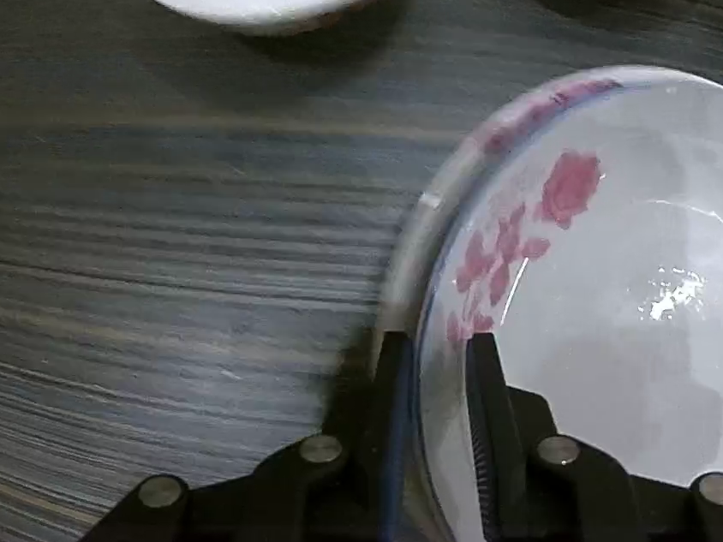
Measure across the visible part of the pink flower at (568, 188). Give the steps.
Real size: about 2.1 cm
Edges: (552, 223), (585, 155)
Apparent size = sqrt((585 - 552)^2 + (223 - 155)^2) = 76 px
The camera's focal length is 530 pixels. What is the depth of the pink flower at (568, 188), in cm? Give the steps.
Depth = focal length * real size / apparent size = 530 * 2.1 / 76 = 14.6 cm
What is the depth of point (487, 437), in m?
0.083
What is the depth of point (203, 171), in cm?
17.2
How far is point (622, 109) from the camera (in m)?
0.138
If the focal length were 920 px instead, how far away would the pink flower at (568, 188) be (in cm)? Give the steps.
Depth = focal length * real size / apparent size = 920 * 2.1 / 76 = 25.4 cm
